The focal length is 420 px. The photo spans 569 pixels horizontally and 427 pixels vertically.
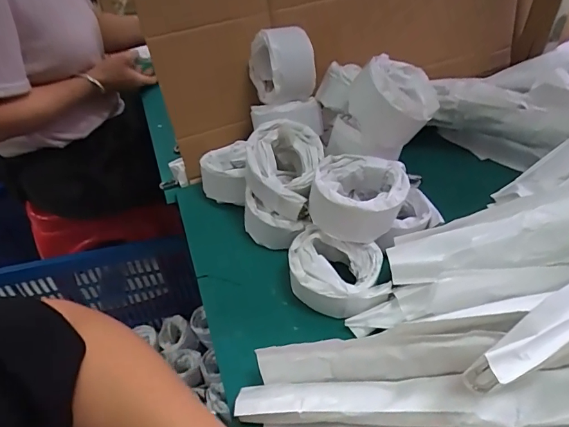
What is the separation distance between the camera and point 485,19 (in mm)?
682

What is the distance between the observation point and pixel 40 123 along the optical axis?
31.56 inches

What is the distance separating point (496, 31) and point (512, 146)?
230 millimetres

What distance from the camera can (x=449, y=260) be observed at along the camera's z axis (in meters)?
0.378

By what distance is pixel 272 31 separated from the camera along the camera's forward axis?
1.675ft

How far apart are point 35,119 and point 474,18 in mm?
794

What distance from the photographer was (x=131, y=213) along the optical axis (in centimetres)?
109.8

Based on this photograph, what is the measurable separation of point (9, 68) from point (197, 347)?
779 mm

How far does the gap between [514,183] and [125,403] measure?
1.497ft

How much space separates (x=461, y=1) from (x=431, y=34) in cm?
6.4

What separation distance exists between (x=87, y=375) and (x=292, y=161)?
13.69 inches

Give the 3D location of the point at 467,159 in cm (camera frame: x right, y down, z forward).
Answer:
(27.8, -8.3, 63.9)

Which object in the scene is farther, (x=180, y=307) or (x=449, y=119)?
(x=180, y=307)

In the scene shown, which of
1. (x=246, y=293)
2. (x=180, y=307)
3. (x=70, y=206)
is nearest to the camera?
(x=246, y=293)

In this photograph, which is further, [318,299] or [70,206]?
[70,206]

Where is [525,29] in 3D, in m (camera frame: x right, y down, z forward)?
(0.391, -0.299, 0.679)

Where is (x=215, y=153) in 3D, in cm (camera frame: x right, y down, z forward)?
(-9.9, -8.5, 59.5)

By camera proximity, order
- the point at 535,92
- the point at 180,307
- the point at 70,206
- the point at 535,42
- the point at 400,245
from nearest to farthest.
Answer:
the point at 400,245
the point at 535,92
the point at 535,42
the point at 70,206
the point at 180,307

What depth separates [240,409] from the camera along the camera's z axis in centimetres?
34.1

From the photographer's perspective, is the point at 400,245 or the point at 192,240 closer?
the point at 400,245

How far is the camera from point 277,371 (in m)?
0.373

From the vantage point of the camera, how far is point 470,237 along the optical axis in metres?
0.387

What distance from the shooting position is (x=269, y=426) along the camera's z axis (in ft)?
1.167
